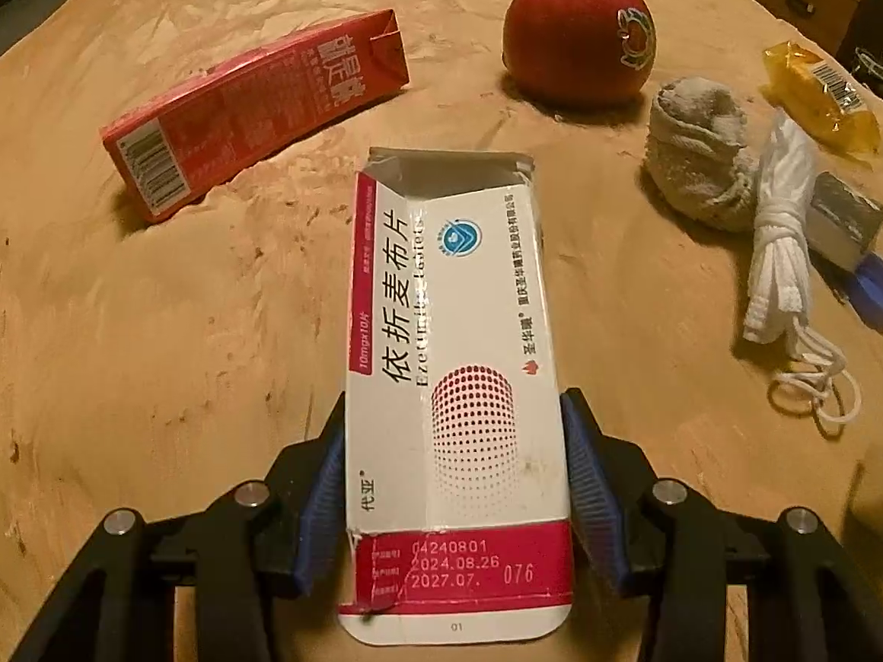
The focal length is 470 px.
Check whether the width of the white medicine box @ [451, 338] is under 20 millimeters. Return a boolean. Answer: false
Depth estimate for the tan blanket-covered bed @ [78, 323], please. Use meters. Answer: 0.118
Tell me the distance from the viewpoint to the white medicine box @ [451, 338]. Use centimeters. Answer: 12.0
